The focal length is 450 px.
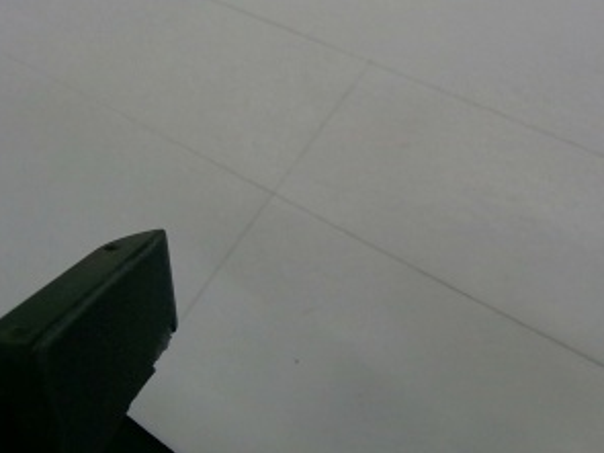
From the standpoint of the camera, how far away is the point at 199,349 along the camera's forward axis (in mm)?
188

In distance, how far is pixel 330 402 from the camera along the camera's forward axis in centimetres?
17.1

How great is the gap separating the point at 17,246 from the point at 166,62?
0.397ft

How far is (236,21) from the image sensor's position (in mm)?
263

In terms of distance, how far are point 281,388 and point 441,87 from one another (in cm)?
16.4

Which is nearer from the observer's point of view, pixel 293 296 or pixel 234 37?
pixel 293 296

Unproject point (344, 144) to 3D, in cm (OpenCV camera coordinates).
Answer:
(2.2, -4.0, 21.8)

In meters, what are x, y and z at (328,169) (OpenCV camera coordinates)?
(0.013, -0.028, 0.213)

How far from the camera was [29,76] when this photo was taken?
0.872 ft

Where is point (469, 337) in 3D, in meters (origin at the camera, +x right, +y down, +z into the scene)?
(0.067, 0.044, 0.172)

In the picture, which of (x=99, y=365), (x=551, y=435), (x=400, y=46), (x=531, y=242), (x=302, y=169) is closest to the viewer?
(x=99, y=365)

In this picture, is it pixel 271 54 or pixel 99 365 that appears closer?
pixel 99 365

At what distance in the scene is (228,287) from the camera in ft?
0.645

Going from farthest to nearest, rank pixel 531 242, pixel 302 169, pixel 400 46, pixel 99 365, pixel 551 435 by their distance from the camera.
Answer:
pixel 400 46 > pixel 302 169 > pixel 531 242 > pixel 551 435 > pixel 99 365

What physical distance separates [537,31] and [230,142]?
0.177m

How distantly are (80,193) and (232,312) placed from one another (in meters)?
0.100

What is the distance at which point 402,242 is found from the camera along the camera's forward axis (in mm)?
193

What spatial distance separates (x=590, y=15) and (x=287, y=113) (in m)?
0.178

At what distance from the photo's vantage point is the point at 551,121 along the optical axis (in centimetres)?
20.6

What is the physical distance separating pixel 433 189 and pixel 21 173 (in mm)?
204

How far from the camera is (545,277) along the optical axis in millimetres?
177

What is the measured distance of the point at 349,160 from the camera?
0.214 meters

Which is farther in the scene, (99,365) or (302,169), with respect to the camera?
(302,169)
